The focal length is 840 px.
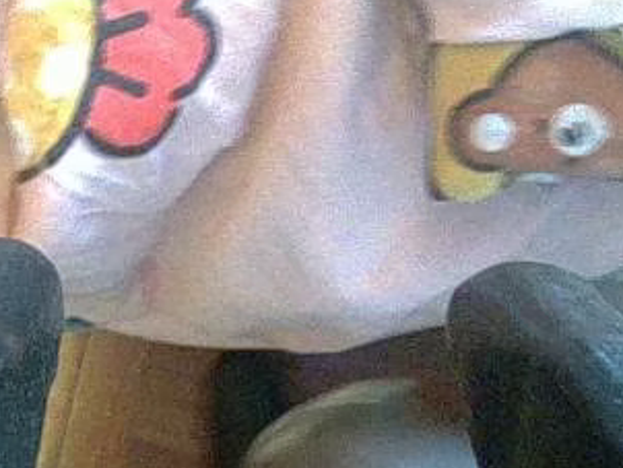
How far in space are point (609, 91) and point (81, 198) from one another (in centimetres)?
11.5

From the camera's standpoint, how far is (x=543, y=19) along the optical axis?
6.60 inches

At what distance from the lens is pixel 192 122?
0.188 meters

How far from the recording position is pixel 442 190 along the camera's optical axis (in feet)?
0.656

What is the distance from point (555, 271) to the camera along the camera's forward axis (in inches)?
3.87

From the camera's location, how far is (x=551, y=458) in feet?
0.263

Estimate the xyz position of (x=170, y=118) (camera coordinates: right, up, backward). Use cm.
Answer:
(-3.2, 2.6, -18.5)

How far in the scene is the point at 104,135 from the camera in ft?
0.595

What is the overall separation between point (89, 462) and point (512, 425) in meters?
0.613

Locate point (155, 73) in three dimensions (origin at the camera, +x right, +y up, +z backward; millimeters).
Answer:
(-34, 35, -178)

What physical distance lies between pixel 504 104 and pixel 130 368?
52.5 cm

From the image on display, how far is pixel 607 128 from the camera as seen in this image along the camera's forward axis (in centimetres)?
17.8

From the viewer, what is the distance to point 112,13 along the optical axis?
17.1 centimetres

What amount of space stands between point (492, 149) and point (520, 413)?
0.350 feet

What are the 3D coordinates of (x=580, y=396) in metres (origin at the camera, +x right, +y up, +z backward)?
(0.023, -0.014, -0.076)

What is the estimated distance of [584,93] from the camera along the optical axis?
0.177m
